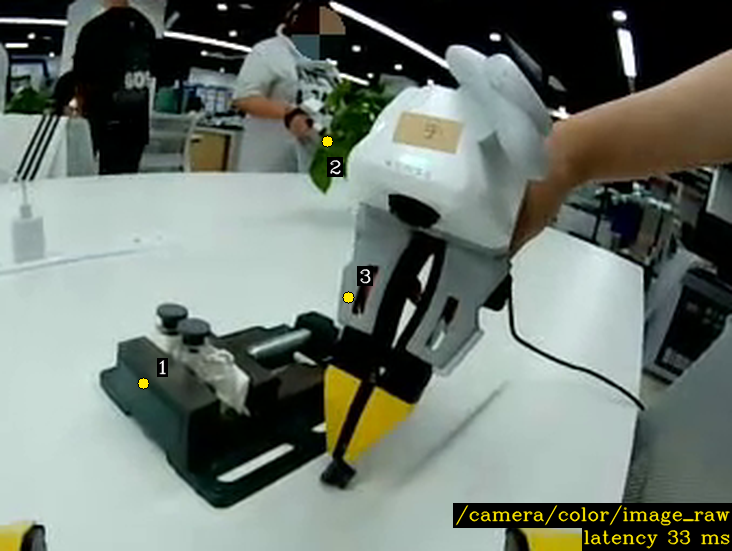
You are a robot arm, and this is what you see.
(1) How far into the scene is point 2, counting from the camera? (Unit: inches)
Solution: approximately 33.6 inches
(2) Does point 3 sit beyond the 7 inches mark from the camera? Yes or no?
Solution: yes
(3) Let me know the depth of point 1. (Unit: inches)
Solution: approximately 8.7 inches
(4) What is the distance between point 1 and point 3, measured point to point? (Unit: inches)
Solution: approximately 4.7 inches
